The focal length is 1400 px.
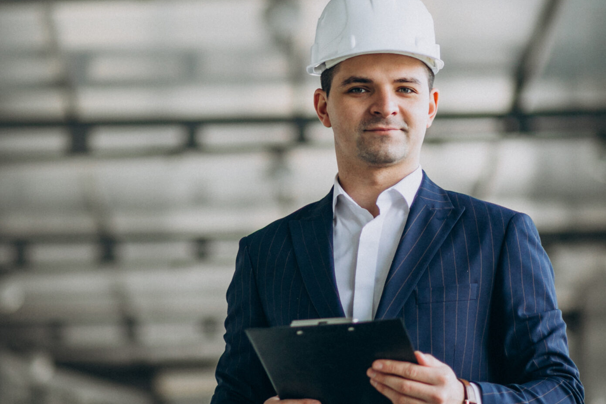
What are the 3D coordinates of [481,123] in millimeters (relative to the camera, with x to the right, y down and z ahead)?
(1453, -641, 11528)

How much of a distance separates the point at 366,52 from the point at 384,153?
150mm

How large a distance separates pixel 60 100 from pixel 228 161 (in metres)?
2.10

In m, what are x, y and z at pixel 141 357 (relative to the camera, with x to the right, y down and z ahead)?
(-2.46, 2.38, 21.33)

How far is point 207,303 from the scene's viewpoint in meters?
18.7

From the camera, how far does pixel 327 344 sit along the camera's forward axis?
1768mm

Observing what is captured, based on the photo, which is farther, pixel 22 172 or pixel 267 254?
pixel 22 172

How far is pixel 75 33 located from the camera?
10.6 meters

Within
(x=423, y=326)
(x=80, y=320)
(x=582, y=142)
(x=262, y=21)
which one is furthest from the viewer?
(x=80, y=320)

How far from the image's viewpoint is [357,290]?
201 centimetres

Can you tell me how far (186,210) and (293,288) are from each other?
41.3 feet

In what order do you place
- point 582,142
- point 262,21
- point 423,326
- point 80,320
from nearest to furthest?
point 423,326 < point 262,21 < point 582,142 < point 80,320

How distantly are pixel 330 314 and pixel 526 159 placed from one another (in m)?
11.6

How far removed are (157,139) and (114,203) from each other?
2225 mm

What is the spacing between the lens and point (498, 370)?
203 centimetres

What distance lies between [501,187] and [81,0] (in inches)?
250

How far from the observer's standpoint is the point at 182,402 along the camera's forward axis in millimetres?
22949

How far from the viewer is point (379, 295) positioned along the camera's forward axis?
78.9 inches

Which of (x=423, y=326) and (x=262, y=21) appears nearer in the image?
(x=423, y=326)

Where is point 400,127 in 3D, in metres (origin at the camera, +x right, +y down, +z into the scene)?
(0.14, -0.11, 2.05)

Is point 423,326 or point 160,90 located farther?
point 160,90

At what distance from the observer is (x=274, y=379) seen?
1853 millimetres

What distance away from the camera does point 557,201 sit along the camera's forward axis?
1453cm
